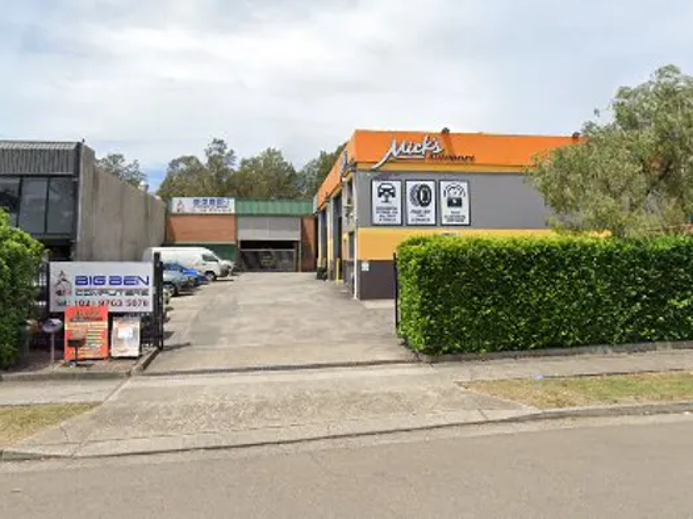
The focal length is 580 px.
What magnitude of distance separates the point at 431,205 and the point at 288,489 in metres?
16.9

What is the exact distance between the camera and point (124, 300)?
11.4 m

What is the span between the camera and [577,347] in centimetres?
1127

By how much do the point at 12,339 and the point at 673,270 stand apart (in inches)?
492

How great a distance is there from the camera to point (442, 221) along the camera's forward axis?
2126 cm

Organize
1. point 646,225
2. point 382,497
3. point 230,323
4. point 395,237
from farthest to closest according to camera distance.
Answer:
point 395,237, point 230,323, point 646,225, point 382,497

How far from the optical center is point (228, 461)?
597cm

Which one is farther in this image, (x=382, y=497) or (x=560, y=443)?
(x=560, y=443)

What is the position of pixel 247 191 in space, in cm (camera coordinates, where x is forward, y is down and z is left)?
(6133, -721, 1042)

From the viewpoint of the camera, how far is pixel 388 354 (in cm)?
1132

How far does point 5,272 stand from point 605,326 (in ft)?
36.1

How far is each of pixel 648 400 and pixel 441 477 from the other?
414 cm

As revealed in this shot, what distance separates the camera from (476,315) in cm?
1095

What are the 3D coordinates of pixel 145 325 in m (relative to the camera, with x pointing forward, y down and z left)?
(11.84, 1.35, 4.12)

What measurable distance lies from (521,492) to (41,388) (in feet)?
25.6

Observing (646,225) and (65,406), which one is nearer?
(65,406)

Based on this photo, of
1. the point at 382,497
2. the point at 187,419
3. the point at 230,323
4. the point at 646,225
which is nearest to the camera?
the point at 382,497

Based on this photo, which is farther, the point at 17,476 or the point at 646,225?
the point at 646,225

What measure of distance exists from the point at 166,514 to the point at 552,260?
29.0ft

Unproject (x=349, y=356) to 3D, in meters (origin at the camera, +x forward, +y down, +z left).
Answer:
(11.08, 1.84, -0.05)

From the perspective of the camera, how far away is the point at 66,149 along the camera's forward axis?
2170 centimetres

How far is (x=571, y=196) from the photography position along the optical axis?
14.6 meters

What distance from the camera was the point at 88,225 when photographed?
23146 mm
